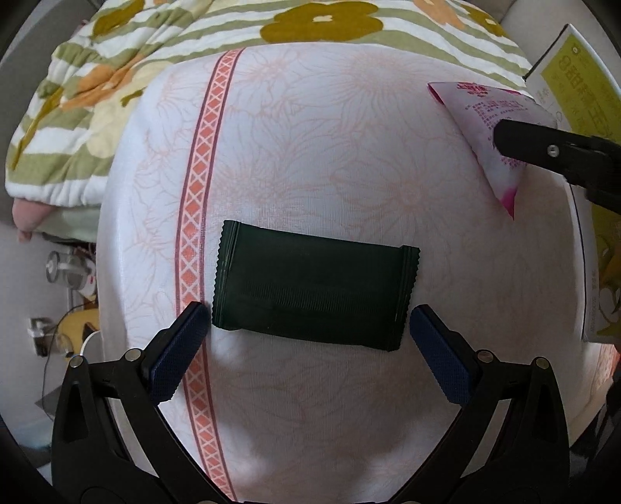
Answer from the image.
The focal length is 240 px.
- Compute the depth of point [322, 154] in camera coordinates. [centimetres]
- 12.8 centimetres
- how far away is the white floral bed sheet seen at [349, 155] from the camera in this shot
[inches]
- 5.0 inches
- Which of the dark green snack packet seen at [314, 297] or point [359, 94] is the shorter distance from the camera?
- The dark green snack packet seen at [314, 297]
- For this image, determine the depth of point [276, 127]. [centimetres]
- 13.1 centimetres
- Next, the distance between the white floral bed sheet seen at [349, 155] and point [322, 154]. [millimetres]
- 16 millimetres
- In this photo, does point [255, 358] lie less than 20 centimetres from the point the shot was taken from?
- Yes
